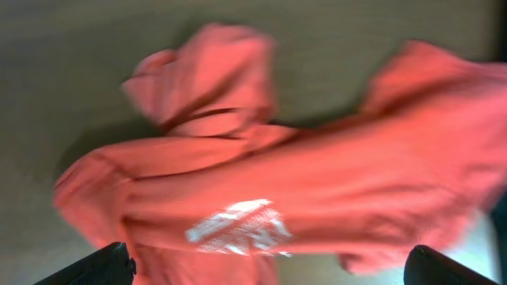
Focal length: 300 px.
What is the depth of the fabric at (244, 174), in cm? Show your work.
Actual size ≈ 47.8 cm
Endpoints: (78, 161), (499, 194)
Size in the image = sqrt((499 - 78)^2 + (194 - 161)^2) = 422 px
Distance = focal length * actual size / size in the image = 300 * 47.8 / 422 = 34.0 cm
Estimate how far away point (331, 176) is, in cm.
32.8
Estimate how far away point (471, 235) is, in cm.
33.7
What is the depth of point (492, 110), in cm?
32.1
